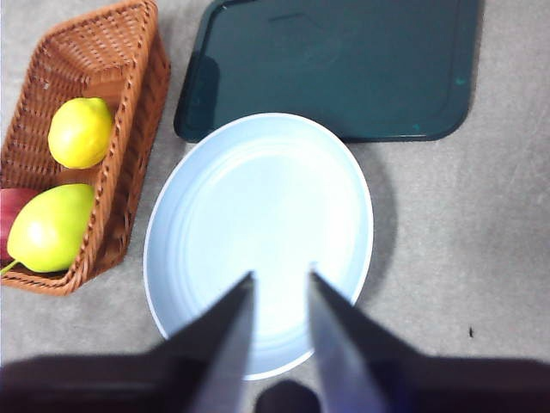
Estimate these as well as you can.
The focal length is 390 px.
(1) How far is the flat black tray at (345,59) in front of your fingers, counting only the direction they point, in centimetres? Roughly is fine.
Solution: 24 centimetres.
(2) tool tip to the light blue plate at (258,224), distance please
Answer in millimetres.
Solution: 195 millimetres.
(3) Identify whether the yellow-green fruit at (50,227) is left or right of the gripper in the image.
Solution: Left.
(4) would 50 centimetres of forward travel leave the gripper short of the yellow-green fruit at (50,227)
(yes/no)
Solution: No.
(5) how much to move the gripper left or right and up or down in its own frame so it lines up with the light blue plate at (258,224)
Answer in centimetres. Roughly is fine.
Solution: Left 2 centimetres; down 6 centimetres.
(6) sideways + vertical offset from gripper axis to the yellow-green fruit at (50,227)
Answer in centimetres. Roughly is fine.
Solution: Left 19 centimetres; down 6 centimetres.
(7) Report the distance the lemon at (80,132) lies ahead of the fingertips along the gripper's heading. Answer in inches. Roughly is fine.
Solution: 11 inches.
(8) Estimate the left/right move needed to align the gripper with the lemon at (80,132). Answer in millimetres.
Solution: Left 192 millimetres.
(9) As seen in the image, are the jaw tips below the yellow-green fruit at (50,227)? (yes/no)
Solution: Yes.
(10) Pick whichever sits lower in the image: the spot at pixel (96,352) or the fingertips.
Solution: The spot at pixel (96,352).
